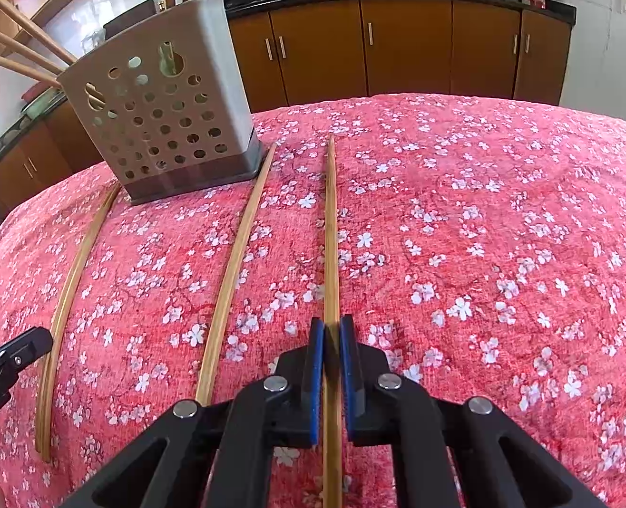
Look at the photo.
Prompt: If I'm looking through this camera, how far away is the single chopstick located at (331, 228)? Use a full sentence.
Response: From the viewpoint of this photo, the single chopstick located at (331, 228) is 6.6 inches away.

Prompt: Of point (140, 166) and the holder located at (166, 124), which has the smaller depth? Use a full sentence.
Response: Measured from the camera, the closer of point (140, 166) and the holder located at (166, 124) is the holder located at (166, 124).

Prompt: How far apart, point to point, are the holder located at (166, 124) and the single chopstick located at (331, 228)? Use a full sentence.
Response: Taking depth into account, the holder located at (166, 124) and the single chopstick located at (331, 228) are 5.5 inches apart.

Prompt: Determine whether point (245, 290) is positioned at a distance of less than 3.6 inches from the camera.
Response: No

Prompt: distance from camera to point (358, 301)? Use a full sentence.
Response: In this image, the depth of point (358, 301) is roughly 5.4 inches.

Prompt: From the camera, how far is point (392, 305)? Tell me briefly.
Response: Point (392, 305) appears at a camera distance of 5.2 inches.

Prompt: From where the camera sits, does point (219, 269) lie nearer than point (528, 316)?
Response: No

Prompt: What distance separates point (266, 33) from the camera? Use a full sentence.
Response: By my estimate, point (266, 33) is 38.5 inches from the camera.

